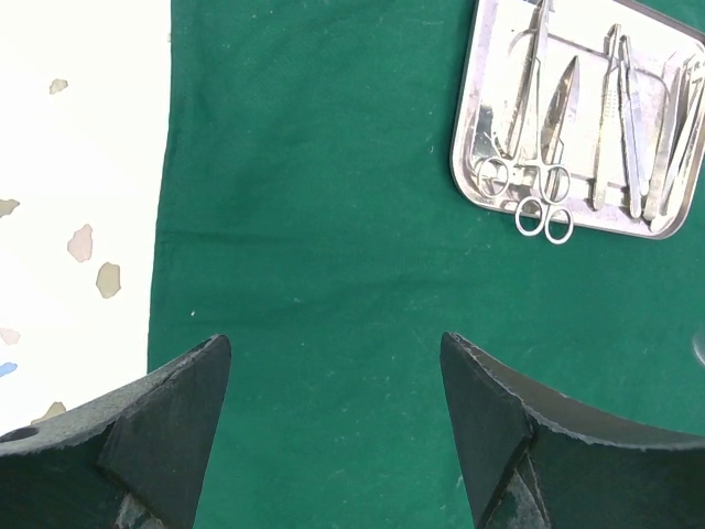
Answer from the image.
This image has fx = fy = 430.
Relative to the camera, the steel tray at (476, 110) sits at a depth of 29.0cm.
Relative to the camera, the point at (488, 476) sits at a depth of 9.8cm.
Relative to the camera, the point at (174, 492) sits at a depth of 9.9cm.
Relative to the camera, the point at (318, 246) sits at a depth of 26.8cm.
